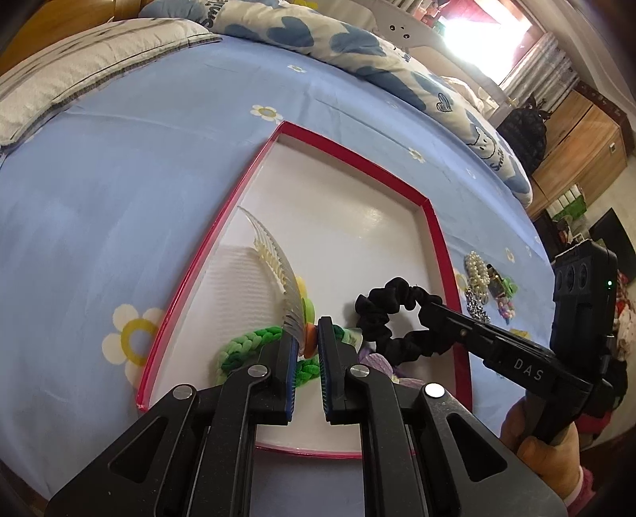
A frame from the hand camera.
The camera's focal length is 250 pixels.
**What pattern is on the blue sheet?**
White and yellow flowers

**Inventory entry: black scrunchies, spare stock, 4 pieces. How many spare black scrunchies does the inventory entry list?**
The entry lists 4 pieces.

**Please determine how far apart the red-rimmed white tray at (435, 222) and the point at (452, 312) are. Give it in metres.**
0.151

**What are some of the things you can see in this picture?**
Tray, black scrunchie, hair clip, green braided band, beads, pillow, blanket, gripper

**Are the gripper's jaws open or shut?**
Slightly open

